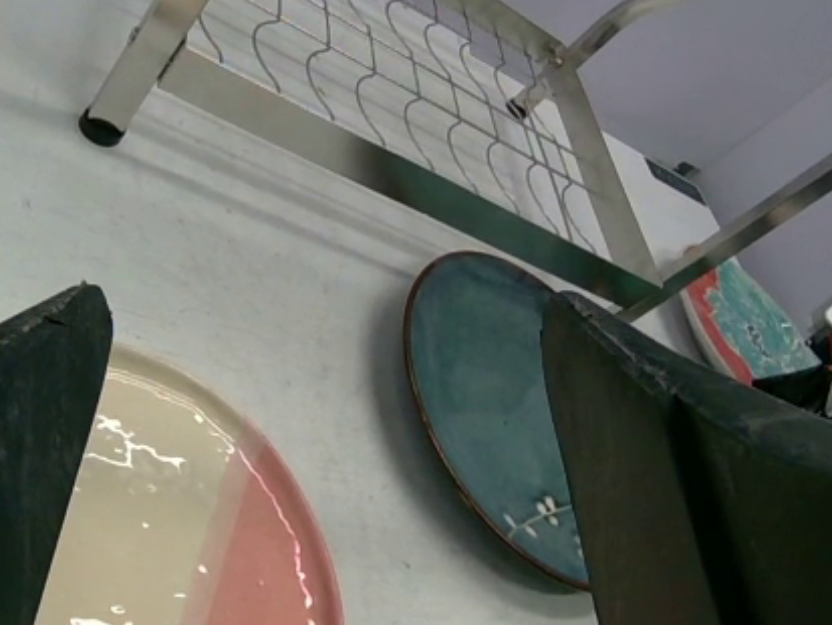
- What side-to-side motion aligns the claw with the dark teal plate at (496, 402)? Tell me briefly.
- Estimate: 3.6in right.
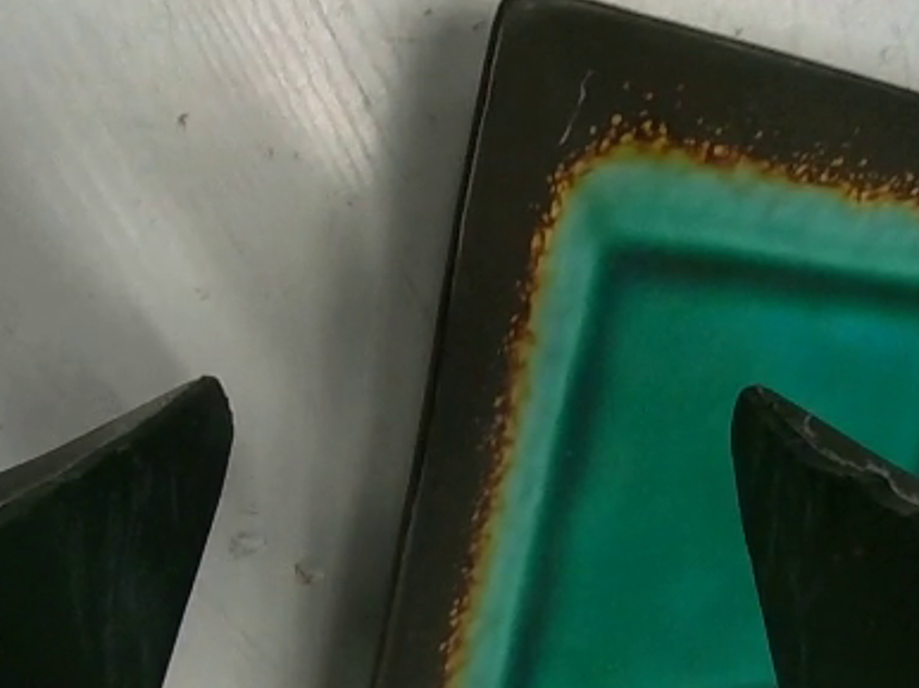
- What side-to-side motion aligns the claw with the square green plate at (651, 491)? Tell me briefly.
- Estimate: 1.5in right.
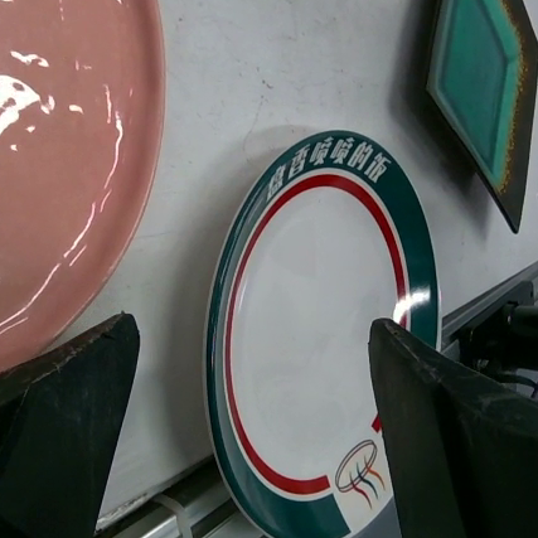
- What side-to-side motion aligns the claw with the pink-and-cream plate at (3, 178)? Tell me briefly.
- Estimate: 2.8in left.
